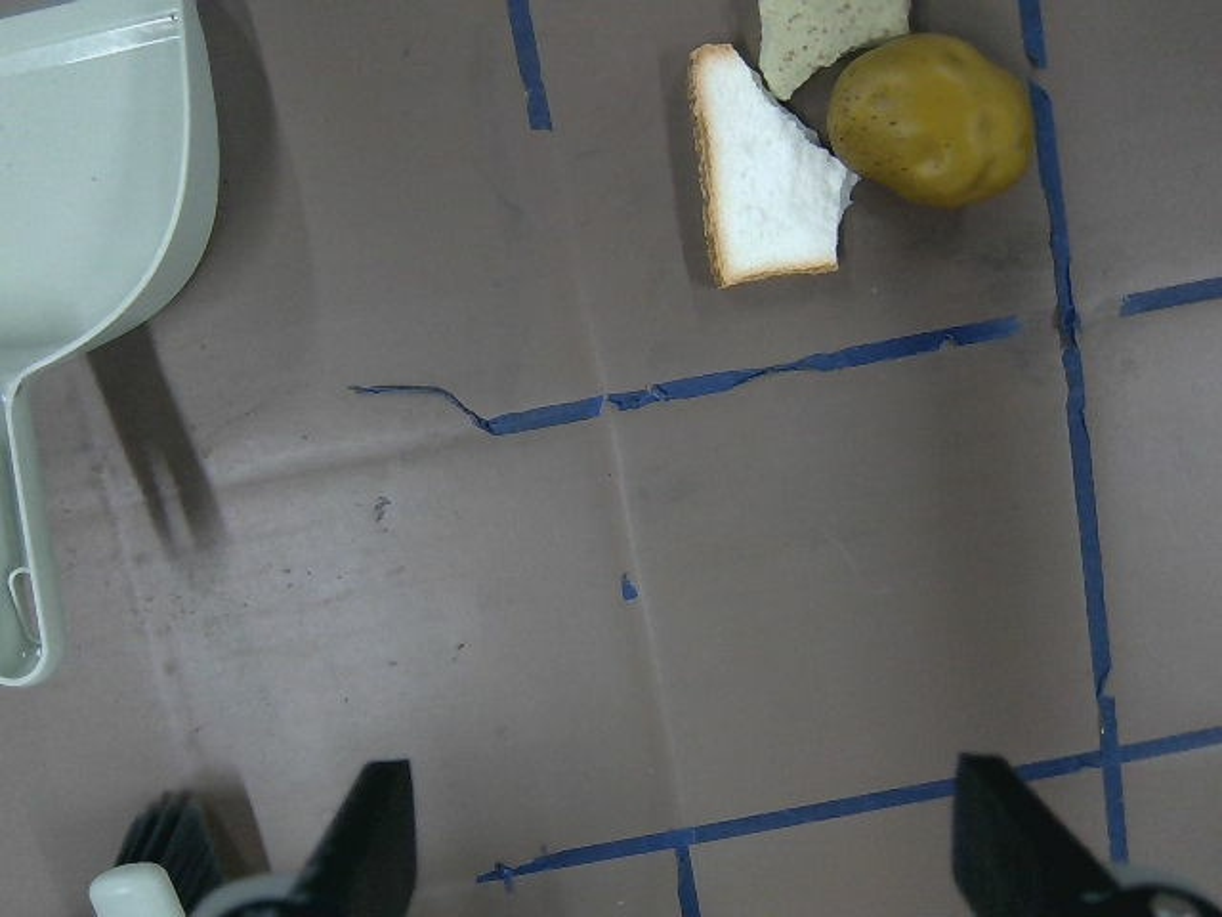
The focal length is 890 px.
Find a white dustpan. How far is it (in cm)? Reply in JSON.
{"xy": [107, 115], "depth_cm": 41.8}
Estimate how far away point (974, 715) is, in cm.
47.2
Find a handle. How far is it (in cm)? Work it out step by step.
Location: (31, 616)
Opposite edges: (32, 428), (32, 682)
Size in pixels = 682 − 428 = 254 px
Actual size ≈ 10.8 cm
Depth = focal length × actual size ÷ size in pixels = 890 × 10.8 ÷ 254 = 37.8 cm
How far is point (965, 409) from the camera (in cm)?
44.7
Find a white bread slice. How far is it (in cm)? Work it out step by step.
Location: (774, 190)
Opposite edges: (700, 167), (829, 153)
Size in pixels = √((829 − 700)² + (167 − 153)²) = 130 px
Actual size ≈ 6.0 cm
Depth = focal length × actual size ÷ size in pixels = 890 × 6.0 ÷ 130 = 41.1 cm
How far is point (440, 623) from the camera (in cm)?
46.1
